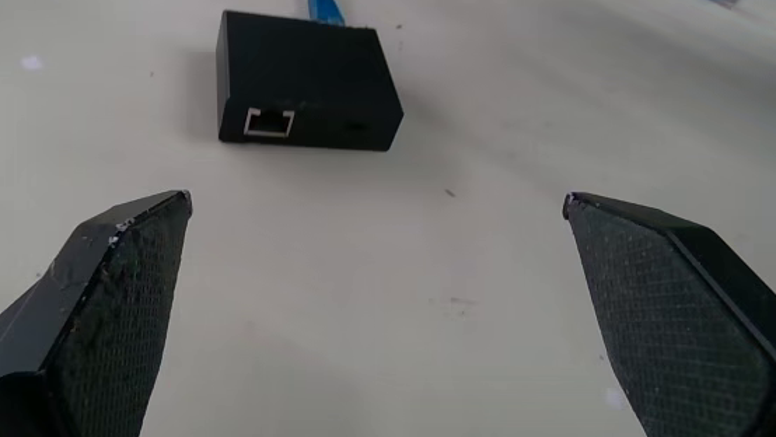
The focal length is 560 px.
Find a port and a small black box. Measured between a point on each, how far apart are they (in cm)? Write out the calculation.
Port: at (264, 122), depth ≈ 17.1 cm
Small black box: at (301, 83), depth ≈ 17.4 cm
Gap in the image plane ≈ 1.7 cm
Depth gap = 17.4 - 17.1 = 0.3 cm
Distance = sqrt(gap in the image plane^2 + depth gap^2) = sqrt(1.7^2 + 0.3^2) = 1.7 cm
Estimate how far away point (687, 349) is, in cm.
6.8
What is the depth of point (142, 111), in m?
0.17
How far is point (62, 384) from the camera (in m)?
0.06
